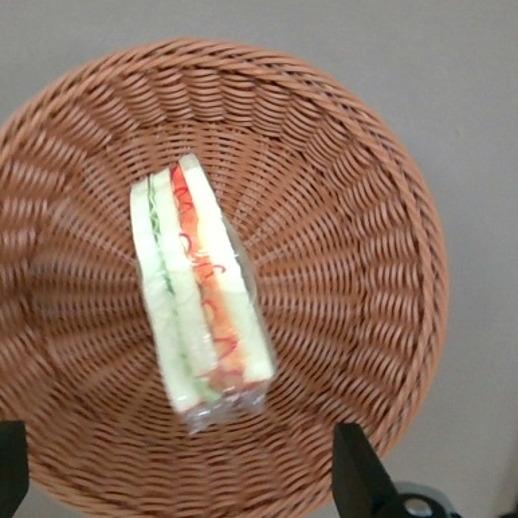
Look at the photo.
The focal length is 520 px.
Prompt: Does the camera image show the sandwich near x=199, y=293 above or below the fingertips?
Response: above

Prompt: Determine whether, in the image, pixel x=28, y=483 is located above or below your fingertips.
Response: below

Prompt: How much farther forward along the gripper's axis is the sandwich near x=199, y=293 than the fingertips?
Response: 92 mm

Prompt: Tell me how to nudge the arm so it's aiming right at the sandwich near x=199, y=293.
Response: right by 2 mm, up by 24 mm

